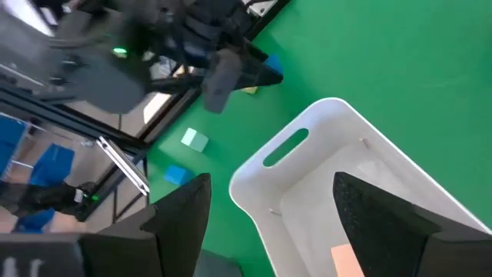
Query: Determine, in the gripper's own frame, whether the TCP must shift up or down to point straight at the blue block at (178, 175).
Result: Move down.
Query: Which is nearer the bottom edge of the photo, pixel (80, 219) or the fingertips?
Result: Pixel (80, 219) is nearer the bottom of the photo than the fingertips.
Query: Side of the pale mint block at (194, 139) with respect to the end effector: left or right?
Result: It's left for the pale mint block at (194, 139).
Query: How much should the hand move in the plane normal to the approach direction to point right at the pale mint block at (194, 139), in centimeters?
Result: Shift 10.0 cm left and 9.0 cm down.
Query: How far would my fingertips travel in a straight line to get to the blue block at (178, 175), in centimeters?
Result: 33.9 cm, roughly.
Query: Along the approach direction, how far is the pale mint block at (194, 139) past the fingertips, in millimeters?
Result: Around 294 mm forward.
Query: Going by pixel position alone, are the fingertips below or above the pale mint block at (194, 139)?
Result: The fingertips appear below the pale mint block at (194, 139) in the picture.
